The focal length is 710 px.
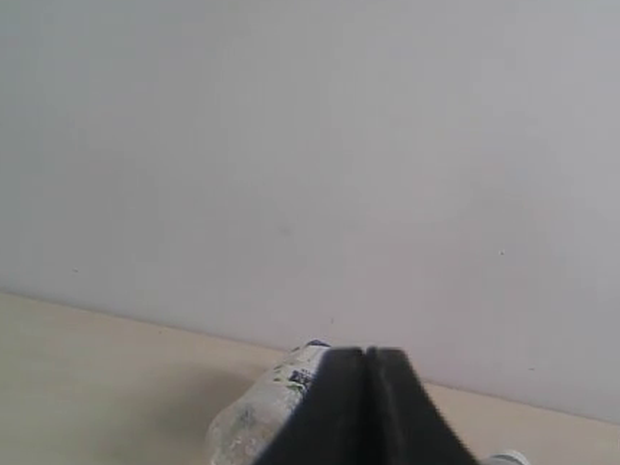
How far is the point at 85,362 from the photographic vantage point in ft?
1.995

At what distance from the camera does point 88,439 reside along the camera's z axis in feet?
1.692

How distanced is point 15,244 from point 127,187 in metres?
0.111

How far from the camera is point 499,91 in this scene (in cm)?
68.5

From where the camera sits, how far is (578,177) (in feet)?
2.396

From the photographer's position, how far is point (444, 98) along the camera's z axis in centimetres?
68.0

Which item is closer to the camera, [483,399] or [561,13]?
[561,13]

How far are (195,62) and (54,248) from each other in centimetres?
21.5

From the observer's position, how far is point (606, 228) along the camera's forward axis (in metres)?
0.756

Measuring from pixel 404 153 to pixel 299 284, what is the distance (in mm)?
170

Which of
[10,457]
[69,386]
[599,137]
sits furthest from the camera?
[599,137]

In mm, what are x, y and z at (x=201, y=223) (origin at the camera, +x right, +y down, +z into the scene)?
(-103, -8, 687)

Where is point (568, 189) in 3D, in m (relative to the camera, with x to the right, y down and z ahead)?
(0.274, -0.046, 0.733)

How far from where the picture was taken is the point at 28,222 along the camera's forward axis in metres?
0.664

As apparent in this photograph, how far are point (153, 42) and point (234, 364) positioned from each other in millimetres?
303

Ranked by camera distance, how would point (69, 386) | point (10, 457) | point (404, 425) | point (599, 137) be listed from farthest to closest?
point (599, 137) → point (69, 386) → point (10, 457) → point (404, 425)

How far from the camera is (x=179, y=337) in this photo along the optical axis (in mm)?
700

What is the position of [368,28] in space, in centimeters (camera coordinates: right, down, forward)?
(5.4, -18.9, 64.7)

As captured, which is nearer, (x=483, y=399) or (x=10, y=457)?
(x=10, y=457)

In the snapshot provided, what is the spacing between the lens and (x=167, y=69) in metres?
0.636

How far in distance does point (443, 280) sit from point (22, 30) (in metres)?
0.459

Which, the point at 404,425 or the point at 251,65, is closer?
the point at 404,425

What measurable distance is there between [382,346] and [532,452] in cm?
18.4
